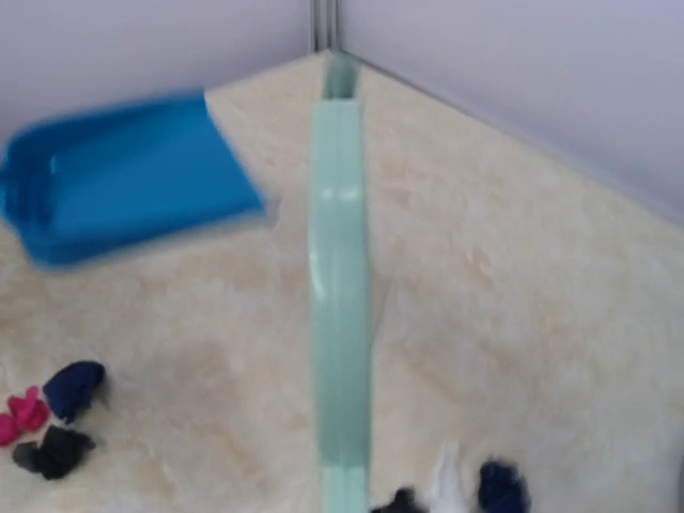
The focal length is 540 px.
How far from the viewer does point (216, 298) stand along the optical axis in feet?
1.44

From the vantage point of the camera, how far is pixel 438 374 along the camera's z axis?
38.5 cm

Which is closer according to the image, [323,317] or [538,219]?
[323,317]

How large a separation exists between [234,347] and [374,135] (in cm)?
32.9

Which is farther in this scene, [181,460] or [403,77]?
[403,77]

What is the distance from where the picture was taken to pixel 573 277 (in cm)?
45.6

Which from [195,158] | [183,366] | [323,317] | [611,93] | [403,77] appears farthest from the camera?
[403,77]

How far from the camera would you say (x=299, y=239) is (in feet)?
1.61

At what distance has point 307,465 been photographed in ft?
1.10

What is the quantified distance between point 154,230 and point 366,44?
0.68m

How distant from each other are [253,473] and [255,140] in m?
0.40

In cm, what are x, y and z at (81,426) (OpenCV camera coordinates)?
(-17.8, 11.8, 35.0)

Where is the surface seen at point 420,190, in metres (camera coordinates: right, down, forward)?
(0.085, -0.067, 0.546)

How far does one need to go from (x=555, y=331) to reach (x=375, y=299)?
5.75 inches

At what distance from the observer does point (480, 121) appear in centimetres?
65.3

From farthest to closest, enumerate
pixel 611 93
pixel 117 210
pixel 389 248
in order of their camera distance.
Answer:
pixel 611 93
pixel 389 248
pixel 117 210

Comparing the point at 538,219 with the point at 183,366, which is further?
the point at 538,219

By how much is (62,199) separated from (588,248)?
43.8cm

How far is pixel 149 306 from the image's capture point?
1.422ft

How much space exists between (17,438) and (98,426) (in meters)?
0.06

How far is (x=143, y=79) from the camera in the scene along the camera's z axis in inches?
27.06

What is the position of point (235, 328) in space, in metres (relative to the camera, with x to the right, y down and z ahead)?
(-0.078, 0.055, 0.417)

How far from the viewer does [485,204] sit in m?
0.53
